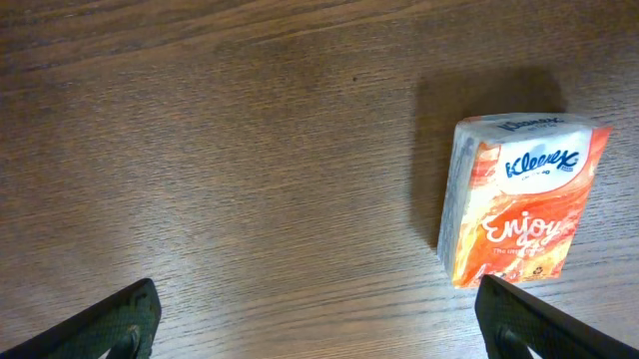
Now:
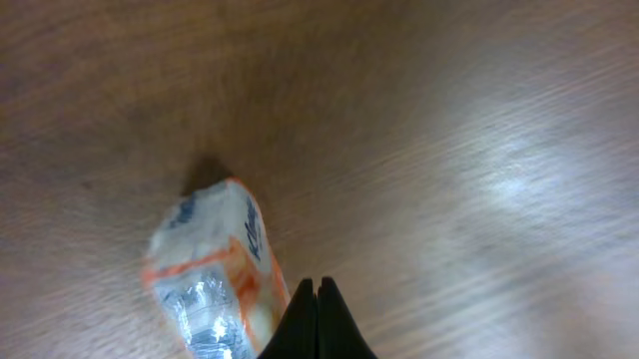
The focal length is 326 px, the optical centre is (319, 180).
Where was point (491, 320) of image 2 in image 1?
[603, 283]
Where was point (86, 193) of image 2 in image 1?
[350, 90]
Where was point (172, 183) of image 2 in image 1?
[419, 98]
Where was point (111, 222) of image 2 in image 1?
[357, 120]
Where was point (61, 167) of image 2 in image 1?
[342, 62]
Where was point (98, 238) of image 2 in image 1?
[342, 131]
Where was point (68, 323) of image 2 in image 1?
[288, 197]
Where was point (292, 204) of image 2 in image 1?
hidden
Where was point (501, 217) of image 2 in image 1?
out of view
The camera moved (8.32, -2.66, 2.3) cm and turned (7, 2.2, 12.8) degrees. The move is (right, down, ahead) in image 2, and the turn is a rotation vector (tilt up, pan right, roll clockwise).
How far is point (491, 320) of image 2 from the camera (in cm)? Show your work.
Same point in image 1: (603, 283)
Lens distortion: small
Corrected for the turn = (603, 283) rotated by (-7, -2.2, -12.8) degrees = (611, 258)
Parallax in x = 611 - 491 = 120 px
Pixels from centre = 611 - 319 = 292 px
Depth = (focal length * move right - pixels from centre * move ahead) / parallax = (326 * 8.32 - 292 * 2.3) / 120 = (2712.32 - 671.6) / 120 = 2040.72 / 120 = 17.0 cm
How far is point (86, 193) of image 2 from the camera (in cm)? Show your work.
Same point in image 1: (350, 90)
Lens distortion: small
Corrected for the turn = (350, 90) rotated by (-7, -2.2, -12.8) degrees = (321, 128)
Parallax in x = 321 - 86 = 235 px
Pixels from centre = 321 - 319 = 2 px
Depth = (focal length * move right - pixels from centre * move ahead) / parallax = (326 * 8.32 - 2 * 2.3) / 235 = (2712.32 - 4.6) / 235 = 2707.72 / 235 = 11.5 cm
